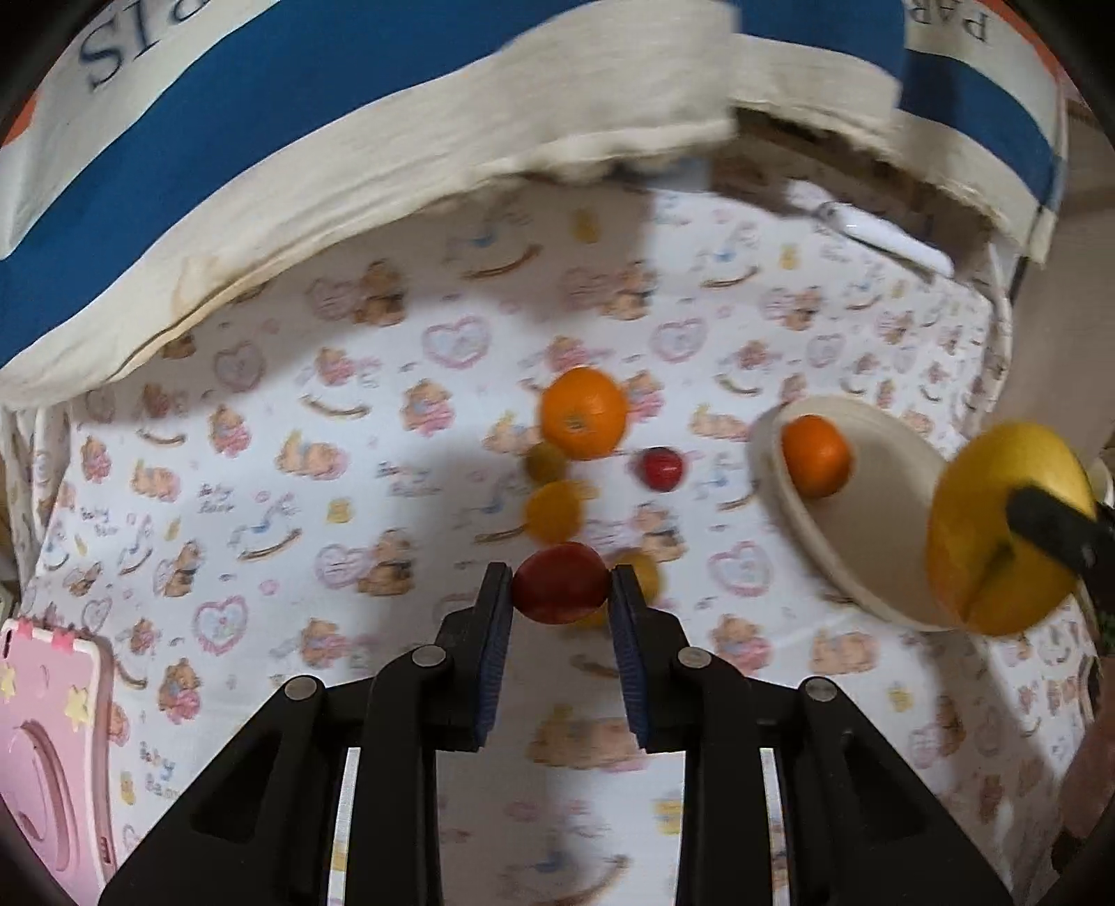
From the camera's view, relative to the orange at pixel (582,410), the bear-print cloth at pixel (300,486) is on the left.
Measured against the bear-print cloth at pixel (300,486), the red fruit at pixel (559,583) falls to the right in the image.
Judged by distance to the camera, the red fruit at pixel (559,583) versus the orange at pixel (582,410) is closer.
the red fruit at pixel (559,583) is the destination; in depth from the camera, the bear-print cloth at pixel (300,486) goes closer
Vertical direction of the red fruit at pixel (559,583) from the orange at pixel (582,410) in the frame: down
